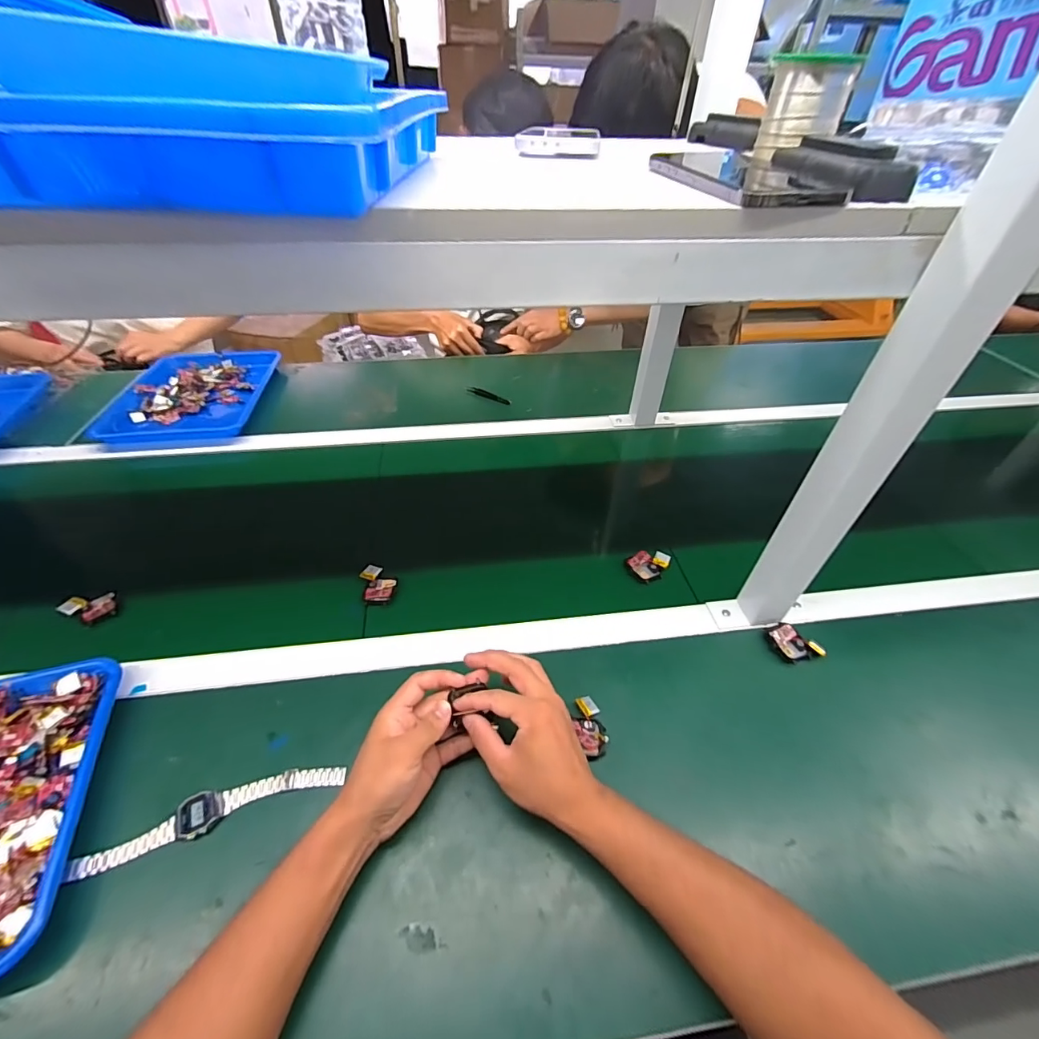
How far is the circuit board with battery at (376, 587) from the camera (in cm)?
58.2
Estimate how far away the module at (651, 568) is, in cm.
61.7
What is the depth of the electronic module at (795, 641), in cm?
53.3
